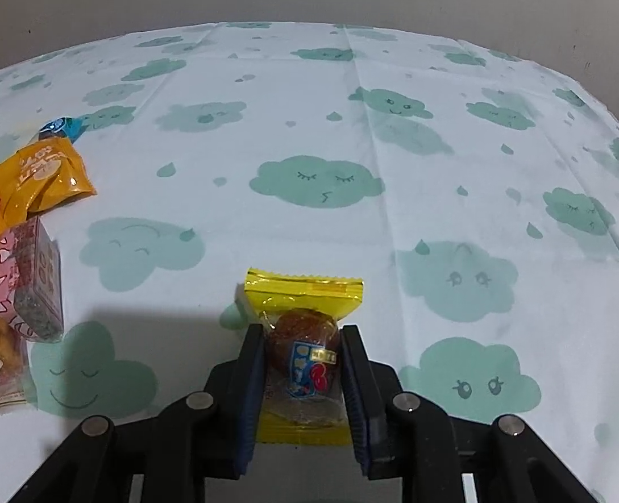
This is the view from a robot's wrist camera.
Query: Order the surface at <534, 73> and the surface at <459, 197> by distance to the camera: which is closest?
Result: surface at <459, 197>
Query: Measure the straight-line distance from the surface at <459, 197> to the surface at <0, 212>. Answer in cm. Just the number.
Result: 27.4
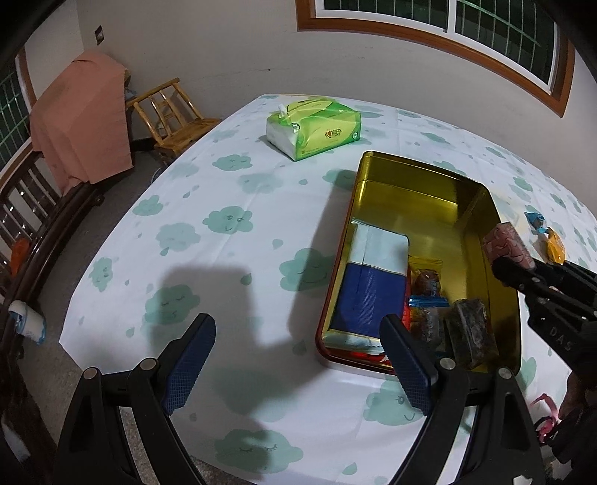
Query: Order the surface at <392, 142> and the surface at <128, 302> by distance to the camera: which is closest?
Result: surface at <128, 302>
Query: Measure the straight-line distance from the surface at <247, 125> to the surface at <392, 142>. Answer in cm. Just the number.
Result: 29.1
